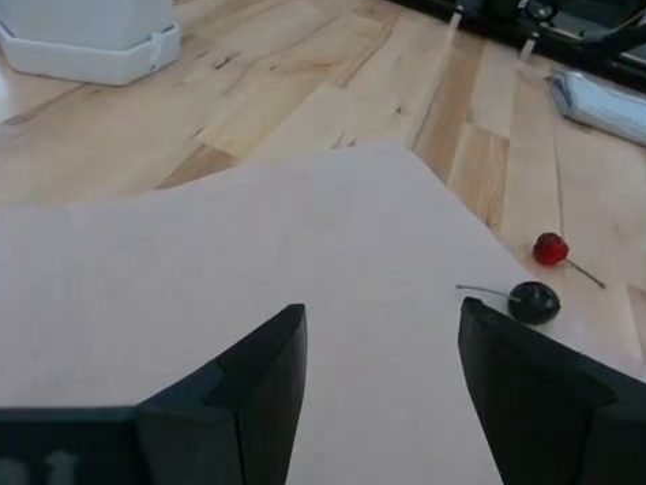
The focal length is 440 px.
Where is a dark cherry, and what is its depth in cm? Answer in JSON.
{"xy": [533, 301], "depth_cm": 23.5}
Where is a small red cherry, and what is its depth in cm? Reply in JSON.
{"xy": [552, 249], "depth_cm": 28.0}
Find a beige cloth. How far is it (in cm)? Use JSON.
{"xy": [146, 294], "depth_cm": 20.1}
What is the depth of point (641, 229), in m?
0.349
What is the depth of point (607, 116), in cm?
46.0
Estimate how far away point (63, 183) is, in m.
0.239
